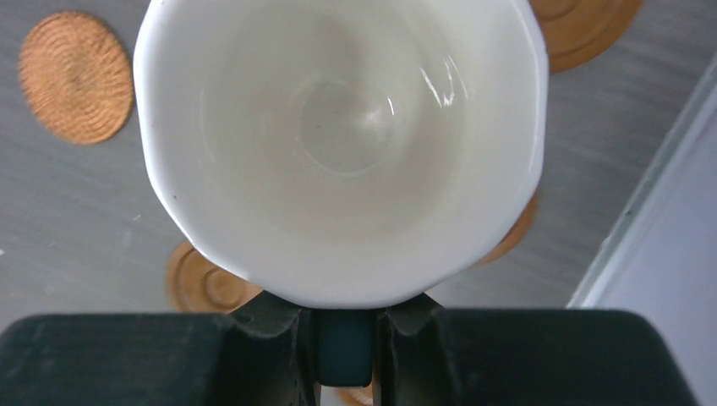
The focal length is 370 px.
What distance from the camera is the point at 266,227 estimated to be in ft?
0.283

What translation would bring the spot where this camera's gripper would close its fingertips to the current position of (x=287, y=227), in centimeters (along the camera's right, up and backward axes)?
(-1.3, 1.3, 6.1)

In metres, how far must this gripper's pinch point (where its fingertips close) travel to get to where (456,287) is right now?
0.180

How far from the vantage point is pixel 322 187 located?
0.325 ft

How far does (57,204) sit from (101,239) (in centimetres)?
5.4

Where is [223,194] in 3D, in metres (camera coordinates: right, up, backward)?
(-0.030, 0.003, -0.083)

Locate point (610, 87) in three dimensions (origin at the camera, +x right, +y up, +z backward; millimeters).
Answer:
(179, 83, -251)

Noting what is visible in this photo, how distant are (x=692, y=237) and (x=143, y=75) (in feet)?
1.146

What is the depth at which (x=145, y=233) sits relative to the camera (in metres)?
0.337

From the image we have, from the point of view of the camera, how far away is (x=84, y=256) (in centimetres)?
35.4

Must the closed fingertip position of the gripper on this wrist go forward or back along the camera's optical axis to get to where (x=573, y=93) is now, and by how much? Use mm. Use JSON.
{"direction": "forward", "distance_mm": 106}

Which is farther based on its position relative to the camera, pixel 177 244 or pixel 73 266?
pixel 73 266

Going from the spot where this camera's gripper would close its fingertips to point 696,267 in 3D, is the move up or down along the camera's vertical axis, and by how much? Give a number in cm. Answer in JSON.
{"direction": "down", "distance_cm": 2.7}

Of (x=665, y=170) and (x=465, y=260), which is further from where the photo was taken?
(x=665, y=170)

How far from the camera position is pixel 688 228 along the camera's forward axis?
10.33 inches

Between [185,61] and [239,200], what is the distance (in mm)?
32

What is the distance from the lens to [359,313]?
78mm

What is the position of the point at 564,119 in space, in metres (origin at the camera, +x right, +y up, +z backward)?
(0.151, 0.063, -0.261)

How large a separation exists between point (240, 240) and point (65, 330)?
0.048m

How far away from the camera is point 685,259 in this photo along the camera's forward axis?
26.8cm

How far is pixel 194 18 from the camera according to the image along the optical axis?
0.073 metres

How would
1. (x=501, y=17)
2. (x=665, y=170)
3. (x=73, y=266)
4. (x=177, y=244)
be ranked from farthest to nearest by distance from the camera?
(x=73, y=266)
(x=177, y=244)
(x=665, y=170)
(x=501, y=17)

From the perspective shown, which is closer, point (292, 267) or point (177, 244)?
point (292, 267)

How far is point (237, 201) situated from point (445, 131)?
2.08 inches

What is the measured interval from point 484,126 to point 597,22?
0.754ft

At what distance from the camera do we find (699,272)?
0.883 ft

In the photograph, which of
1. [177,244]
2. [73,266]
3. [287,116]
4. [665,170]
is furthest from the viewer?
[73,266]
